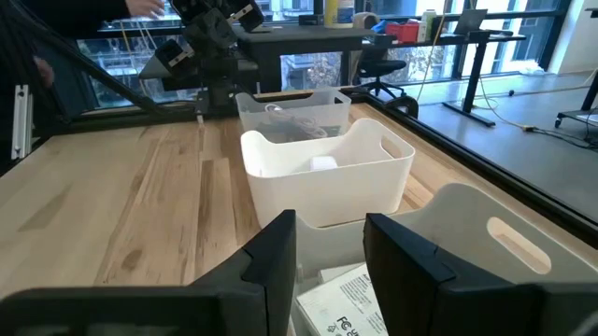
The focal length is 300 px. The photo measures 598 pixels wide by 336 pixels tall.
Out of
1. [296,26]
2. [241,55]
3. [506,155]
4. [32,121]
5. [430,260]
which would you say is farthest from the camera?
[506,155]

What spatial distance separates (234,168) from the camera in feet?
1.607

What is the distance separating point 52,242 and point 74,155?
10.65 inches

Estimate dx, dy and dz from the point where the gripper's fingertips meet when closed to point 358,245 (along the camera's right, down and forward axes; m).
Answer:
(0.040, 0.053, 0.174)

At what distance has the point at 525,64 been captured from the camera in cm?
402.1

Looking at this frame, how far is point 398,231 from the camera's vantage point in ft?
0.276

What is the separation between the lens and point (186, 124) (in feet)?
2.204

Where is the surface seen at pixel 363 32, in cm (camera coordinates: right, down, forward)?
(21.4, -49.4, 109.0)

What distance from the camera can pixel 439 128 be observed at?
114.83 inches

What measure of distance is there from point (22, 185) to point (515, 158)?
2840 mm

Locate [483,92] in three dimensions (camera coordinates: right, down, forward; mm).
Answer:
(2123, -899, 3565)

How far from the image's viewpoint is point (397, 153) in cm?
38.7

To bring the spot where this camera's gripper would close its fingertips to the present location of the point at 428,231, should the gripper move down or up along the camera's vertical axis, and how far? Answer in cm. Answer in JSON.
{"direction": "down", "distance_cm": 4.4}

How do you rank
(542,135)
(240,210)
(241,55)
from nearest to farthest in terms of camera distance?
(240,210) → (241,55) → (542,135)

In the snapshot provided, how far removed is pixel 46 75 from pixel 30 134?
131 mm

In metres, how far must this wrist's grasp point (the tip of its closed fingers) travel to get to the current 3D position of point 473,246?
0.227

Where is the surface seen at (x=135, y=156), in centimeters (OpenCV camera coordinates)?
(-30.3, -2.2, 53.9)

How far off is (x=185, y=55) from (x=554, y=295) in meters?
0.584

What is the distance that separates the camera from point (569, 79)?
3938 millimetres

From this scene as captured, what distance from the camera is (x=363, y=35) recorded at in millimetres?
1055

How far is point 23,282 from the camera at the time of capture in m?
0.290

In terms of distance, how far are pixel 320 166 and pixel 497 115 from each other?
334.7cm

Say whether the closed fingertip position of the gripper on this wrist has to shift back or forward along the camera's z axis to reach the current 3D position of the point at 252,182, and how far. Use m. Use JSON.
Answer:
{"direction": "forward", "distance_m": 0.200}

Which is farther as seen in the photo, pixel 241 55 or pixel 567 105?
pixel 567 105

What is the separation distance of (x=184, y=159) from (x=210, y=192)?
13.3 centimetres

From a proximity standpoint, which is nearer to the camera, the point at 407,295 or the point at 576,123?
the point at 407,295

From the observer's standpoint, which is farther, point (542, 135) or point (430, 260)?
point (542, 135)
